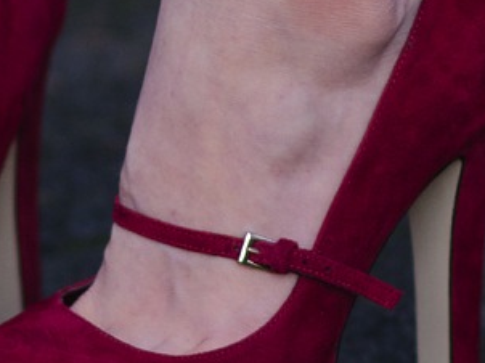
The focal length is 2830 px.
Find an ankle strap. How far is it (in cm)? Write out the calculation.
Pixel: (259, 254)
Edges: (114, 214), (397, 293)
Apparent size = sqrt((397 - 114)^2 + (293 - 214)^2) = 294 px
Actual size: about 8.8 cm
Distance = focal length * actual size / apparent size = 2830 * 8.8 / 294 = 84.7 cm
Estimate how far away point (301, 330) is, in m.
0.85
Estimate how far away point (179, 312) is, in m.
0.85
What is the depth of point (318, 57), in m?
0.86
